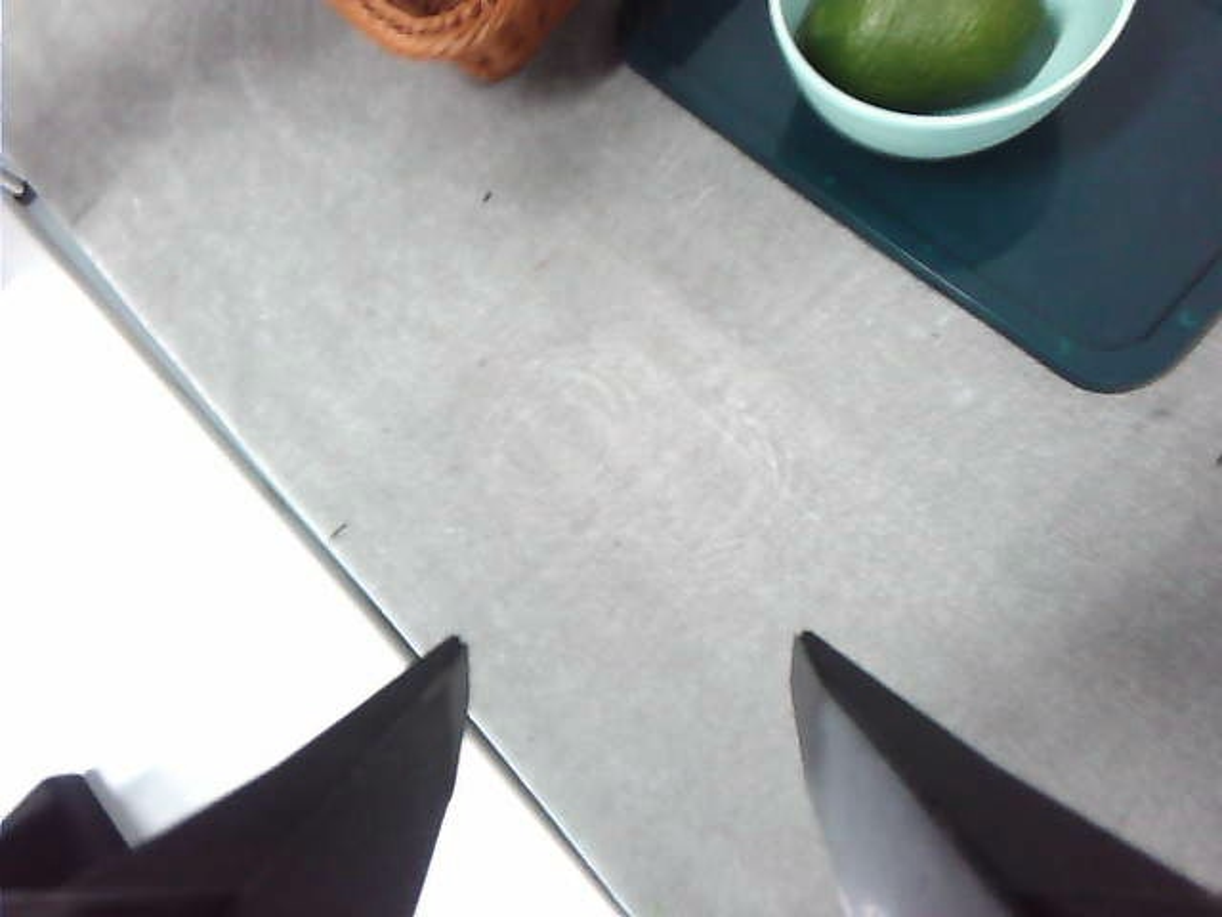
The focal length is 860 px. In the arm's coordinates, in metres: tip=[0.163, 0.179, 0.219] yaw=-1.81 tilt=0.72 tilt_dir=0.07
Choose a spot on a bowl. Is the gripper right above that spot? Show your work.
Bowl: at (986, 128)
Where the gripper would land: (763, 703)
Offset right in the image ~ 0.085 m
Offset up in the image ~ 0.182 m
Image right, in the arm's axes = (cos(yaw), sin(yaw)) = (cos(-1.81), sin(-1.81)) = (-0.237, -0.972)
Image up, in the arm's axes = (-sin(yaw), cos(yaw)) = (0.972, -0.237)
Move = offset right * image right + offset up * image up = 0.085 * (-0.237, -0.972) + 0.182 * (0.972, -0.237) = (0.157, -0.126) m
Target = tip + move = (0.163, 0.179) + (0.157, -0.126) = (0.320, 0.053) m
Length of the move = sqrt(0.157**2 + (-0.126)**2) = 0.201 m
Lined up (within 0.02 m)? 0.201 >= 0.02, so no
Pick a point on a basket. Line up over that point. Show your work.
Basket: at (489, 37)
Where the gripper would land: (763, 703)
Offset right in the image ~ -0.088 m
Offset up in the image ~ 0.244 m
Image right, in the arm's axes = (cos(yaw), sin(yaw)) = (cos(-1.81), sin(-1.81)) = (-0.237, -0.972)
Image up, in the arm's axes = (-sin(yaw), cos(yaw)) = (0.972, -0.237)
Move = offset right * image right + offset up * image up = -0.088 * (-0.237, -0.972) + 0.244 * (0.972, -0.237) = (0.258, 0.028) m
Target = tip + move = (0.163, 0.179) + (0.258, 0.028) = (0.421, 0.207) m
Length of the move = sqrt(0.258**2 + 0.028**2) = 0.260 m
Already lined up (within 0.02 m)? 0.260 >= 0.02, so no
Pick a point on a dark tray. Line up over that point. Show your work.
Dark tray: at (1075, 234)
Where the gripper would land: (763, 703)
Offset right in the image ~ 0.122 m
Offset up in the image ~ 0.168 m
Image right, in the arm's axes = (cos(yaw), sin(yaw)) = (cos(-1.81), sin(-1.81)) = (-0.237, -0.972)
Image up, in the arm's axes = (-sin(yaw), cos(yaw)) = (0.972, -0.237)
Move = offset right * image right + offset up * image up = 0.122 * (-0.237, -0.972) + 0.168 * (0.972, -0.237) = (0.134, -0.158) m
Target = tip + move = (0.163, 0.179) + (0.134, -0.158) = (0.297, 0.021) m
Length of the move = sqrt(0.134**2 + (-0.158)**2) = 0.207 m
Already lined up (within 0.02 m)? 0.207 >= 0.02, so no
